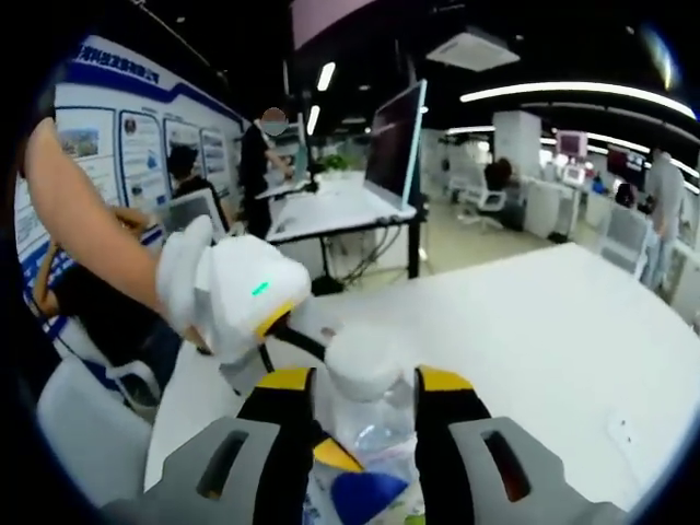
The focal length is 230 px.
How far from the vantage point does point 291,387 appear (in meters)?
0.082

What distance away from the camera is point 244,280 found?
9.8 centimetres

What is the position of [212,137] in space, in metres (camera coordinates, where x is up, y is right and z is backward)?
(2.088, -2.390, -2.734)

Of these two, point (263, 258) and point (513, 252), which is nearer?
point (263, 258)

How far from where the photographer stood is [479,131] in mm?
4332

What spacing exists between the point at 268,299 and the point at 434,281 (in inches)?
16.29

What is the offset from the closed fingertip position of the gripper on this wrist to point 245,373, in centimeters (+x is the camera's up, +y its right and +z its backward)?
(-1.6, -8.8, -0.1)

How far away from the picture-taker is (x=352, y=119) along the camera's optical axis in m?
4.522

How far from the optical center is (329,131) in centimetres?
467.5

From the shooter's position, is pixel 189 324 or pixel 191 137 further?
pixel 191 137

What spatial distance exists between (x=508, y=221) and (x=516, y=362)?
3.438m

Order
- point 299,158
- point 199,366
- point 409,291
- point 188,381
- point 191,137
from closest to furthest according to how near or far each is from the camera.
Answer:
point 188,381
point 199,366
point 409,291
point 299,158
point 191,137

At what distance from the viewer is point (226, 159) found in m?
3.399

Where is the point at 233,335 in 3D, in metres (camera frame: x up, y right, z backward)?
(-0.032, -0.060, -0.094)

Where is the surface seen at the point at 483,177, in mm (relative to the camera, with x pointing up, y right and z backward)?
(1150, 1586, -2535)

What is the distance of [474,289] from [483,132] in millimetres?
5733

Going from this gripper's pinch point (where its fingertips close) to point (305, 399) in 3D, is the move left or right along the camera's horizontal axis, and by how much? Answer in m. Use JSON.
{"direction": "left", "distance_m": 0.032}

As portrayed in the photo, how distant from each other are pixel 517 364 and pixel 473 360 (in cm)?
7.0

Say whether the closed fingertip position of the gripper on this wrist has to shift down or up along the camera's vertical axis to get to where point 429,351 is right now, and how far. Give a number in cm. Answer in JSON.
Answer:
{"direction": "down", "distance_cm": 6.4}

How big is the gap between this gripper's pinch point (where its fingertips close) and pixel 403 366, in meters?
0.178

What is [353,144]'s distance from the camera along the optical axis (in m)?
4.770

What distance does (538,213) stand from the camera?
2.516 meters

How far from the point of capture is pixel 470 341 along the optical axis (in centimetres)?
30.4

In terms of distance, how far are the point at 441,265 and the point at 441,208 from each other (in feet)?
7.646

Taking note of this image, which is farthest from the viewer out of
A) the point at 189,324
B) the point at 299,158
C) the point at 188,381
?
the point at 299,158

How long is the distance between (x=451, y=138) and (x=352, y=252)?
422.8 cm

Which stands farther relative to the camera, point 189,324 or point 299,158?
point 299,158
